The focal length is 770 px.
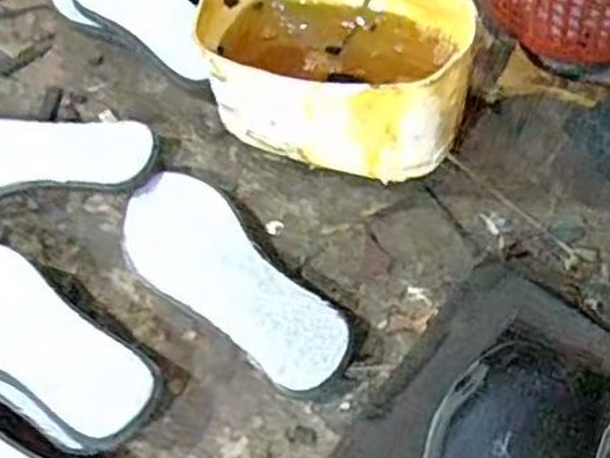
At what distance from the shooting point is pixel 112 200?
25.40 inches

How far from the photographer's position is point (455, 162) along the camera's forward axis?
61.8 cm

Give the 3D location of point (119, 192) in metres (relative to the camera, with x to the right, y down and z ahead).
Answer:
(-0.150, -0.030, 0.632)

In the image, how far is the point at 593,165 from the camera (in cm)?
59.5

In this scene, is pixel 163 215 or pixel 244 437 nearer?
pixel 244 437

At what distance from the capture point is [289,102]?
0.55 m

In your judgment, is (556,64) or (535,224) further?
(556,64)

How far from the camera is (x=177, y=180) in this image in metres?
0.63

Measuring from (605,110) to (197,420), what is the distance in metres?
0.40

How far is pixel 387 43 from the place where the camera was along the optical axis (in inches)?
23.32

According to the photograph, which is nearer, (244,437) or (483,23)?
(244,437)

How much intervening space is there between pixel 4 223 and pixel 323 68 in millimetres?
295

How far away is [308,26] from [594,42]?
237 millimetres

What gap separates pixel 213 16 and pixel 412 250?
235 mm

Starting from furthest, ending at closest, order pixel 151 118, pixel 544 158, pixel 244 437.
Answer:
pixel 151 118 → pixel 544 158 → pixel 244 437

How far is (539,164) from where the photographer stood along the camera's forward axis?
60.6 cm

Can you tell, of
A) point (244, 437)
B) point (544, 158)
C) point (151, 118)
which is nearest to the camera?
point (244, 437)

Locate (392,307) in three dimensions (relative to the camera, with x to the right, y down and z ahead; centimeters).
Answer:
(6.5, 5.8, 57.3)

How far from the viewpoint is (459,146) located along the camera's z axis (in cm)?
62.9

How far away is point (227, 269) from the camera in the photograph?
58.2 cm

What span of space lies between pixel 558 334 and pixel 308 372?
17.5 cm

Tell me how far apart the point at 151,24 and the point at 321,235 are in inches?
10.00

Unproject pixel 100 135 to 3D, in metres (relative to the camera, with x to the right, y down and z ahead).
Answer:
(-0.171, -0.078, 0.654)
